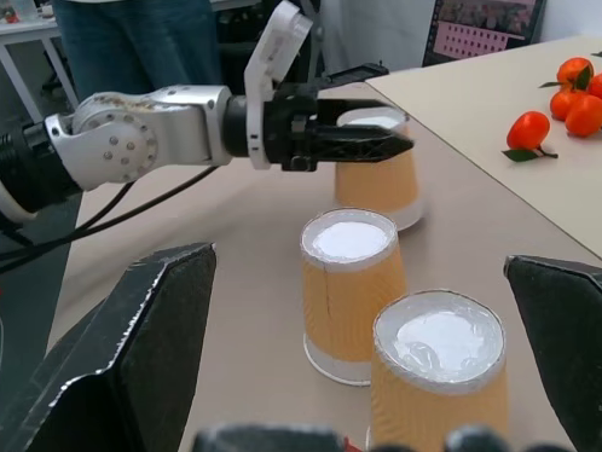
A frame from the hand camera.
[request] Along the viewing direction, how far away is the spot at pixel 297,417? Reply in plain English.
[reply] It's 0.263 m away.
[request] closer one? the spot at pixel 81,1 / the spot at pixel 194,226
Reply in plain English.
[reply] Pretty sure it's the spot at pixel 194,226.
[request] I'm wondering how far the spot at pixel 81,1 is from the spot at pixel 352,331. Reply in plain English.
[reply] About 1.054 m, straight-line.
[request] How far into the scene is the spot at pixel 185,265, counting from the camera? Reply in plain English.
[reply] Estimated at 0.082 m.
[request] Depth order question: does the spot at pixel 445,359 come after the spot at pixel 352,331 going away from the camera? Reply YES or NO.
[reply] NO
